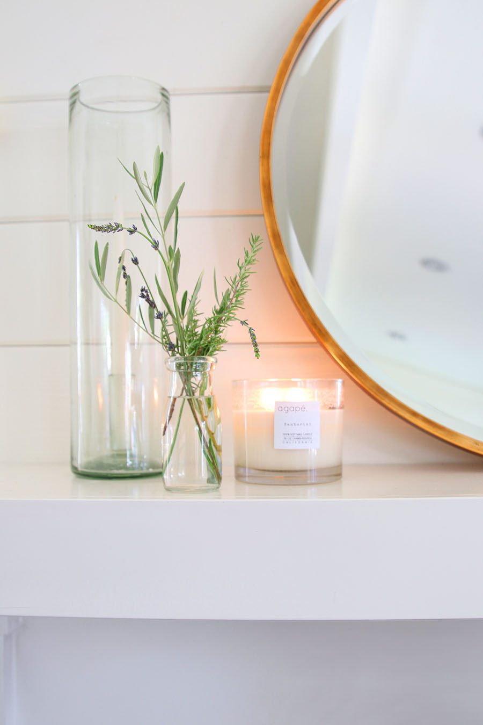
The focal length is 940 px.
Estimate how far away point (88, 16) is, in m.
0.884
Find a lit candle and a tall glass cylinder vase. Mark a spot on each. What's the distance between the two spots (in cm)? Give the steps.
Lit candle: pixel (288, 430), depth ≈ 73.9 cm
Tall glass cylinder vase: pixel (95, 320), depth ≈ 79.7 cm
Difference in the image plane ≈ 18.4 cm
Depth difference = 79.7 - 73.9 = 5.8 cm
Straight-line distance = sqrt(difference in the image plane^2 + depth difference^2) = sqrt(18.4^2 + 5.8^2) = 19.3 cm
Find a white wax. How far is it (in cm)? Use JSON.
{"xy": [281, 458], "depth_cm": 74.5}
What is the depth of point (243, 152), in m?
0.869
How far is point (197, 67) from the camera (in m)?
0.876
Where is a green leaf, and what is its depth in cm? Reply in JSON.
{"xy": [159, 176], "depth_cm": 74.6}
